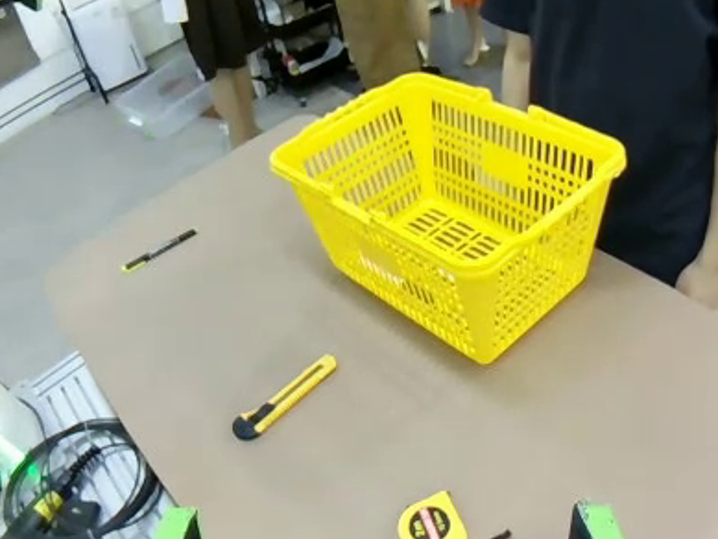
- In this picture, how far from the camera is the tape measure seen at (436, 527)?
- 583 mm
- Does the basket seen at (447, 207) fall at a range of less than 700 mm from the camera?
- no
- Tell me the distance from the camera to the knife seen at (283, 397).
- 750 mm
